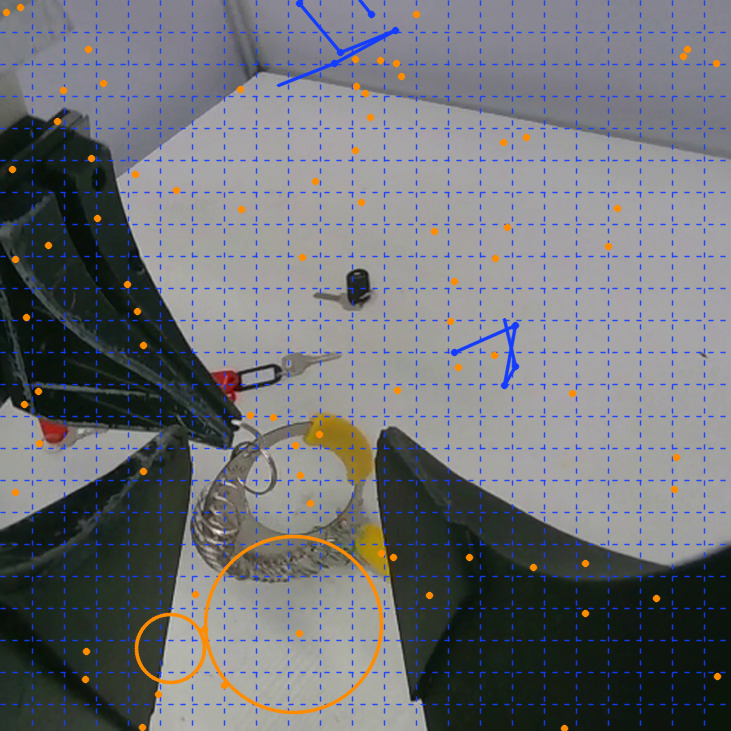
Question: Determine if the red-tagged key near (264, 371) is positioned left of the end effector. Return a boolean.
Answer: true

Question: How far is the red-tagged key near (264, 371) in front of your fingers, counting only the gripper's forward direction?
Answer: 10.0 inches

